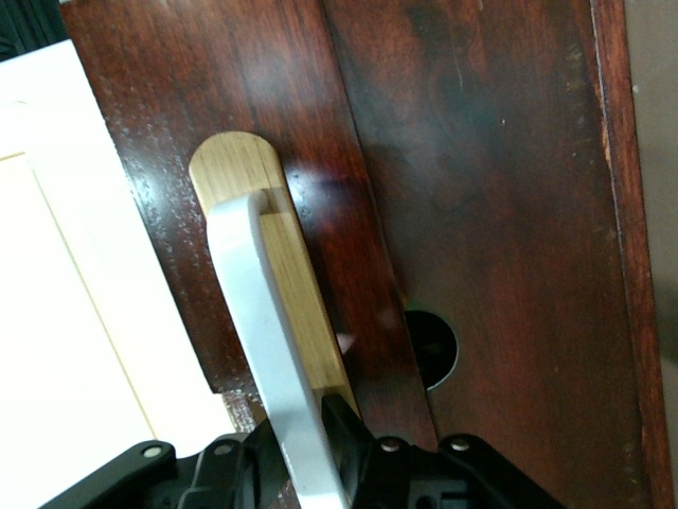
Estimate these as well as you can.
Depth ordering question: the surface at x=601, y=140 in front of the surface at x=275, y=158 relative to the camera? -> no
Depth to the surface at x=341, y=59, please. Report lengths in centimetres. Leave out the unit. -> 16.0
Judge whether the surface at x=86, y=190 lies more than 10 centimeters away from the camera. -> yes
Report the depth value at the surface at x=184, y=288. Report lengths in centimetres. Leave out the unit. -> 14.6
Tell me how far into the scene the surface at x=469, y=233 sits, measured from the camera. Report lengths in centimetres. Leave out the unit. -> 17.8
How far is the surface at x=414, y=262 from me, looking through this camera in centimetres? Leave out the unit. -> 18.2
